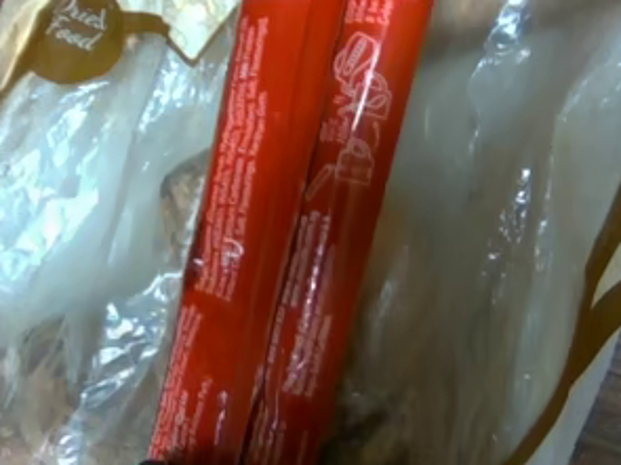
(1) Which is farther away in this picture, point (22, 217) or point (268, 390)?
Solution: Point (22, 217).
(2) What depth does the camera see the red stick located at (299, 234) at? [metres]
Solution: Roughly 0.088 meters.
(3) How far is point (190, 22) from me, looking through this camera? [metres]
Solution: Roughly 0.113 meters.
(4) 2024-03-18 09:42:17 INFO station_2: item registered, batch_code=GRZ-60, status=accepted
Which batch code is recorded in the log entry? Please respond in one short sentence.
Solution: The recorded batch code is GRZ-60.
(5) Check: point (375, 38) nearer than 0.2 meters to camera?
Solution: Yes.
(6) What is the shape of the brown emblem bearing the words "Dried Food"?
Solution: Approximately circular
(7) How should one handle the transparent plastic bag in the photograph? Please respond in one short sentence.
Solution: Grasp it gently and keep it away from sharp edges so that the thin plastic does not tear.
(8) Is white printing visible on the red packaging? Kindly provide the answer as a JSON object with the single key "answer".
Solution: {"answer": "yes"}
